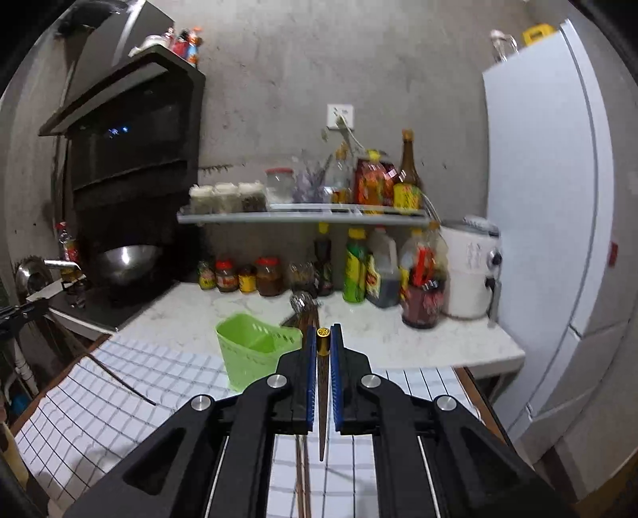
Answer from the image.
measured depth of the spot at pixel (446, 324) = 66.5 centimetres.
distance the spot at pixel (212, 283) to the spot at pixel (446, 324) = 82.4 centimetres.
dist the spot at pixel (302, 376) to the spot at pixel (498, 360) = 63.9 centimetres.
the spot at pixel (394, 201) range from camera = 69.0 centimetres.
the spot at pixel (302, 376) compared to the spot at pixel (498, 360), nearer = The spot at pixel (302, 376).
depth at the spot at pixel (203, 207) = 72.7 centimetres.
